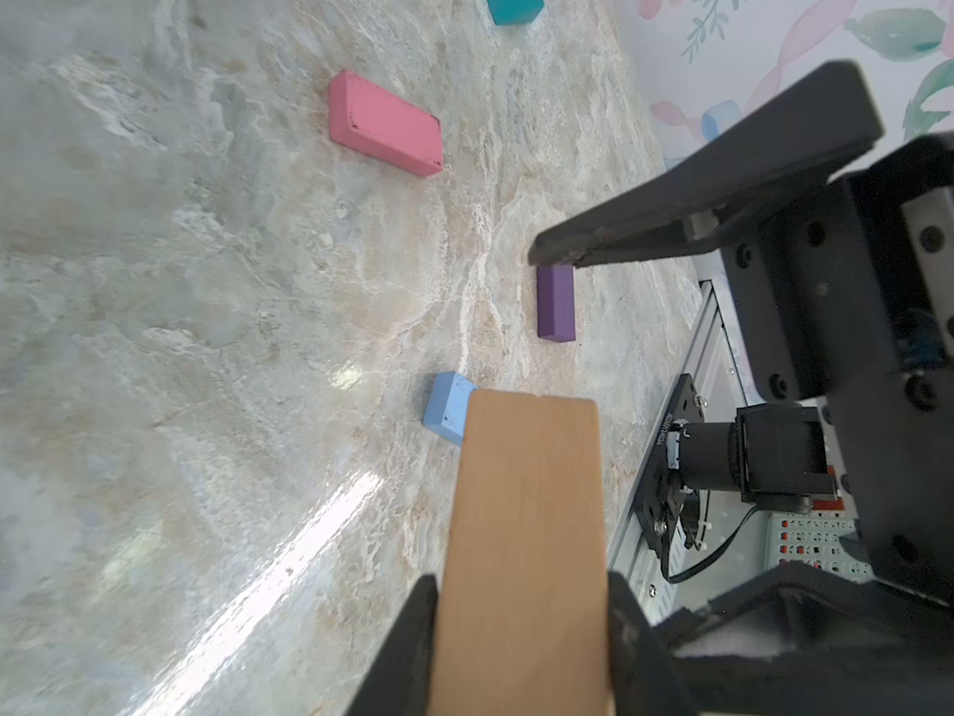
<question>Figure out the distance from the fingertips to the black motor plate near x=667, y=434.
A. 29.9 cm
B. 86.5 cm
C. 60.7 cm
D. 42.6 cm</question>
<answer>D.</answer>
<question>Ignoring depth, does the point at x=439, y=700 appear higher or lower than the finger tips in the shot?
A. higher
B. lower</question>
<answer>B.</answer>
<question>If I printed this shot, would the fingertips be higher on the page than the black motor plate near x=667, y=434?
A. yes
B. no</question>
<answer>B.</answer>
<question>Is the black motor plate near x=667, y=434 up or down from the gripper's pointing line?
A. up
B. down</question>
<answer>B.</answer>
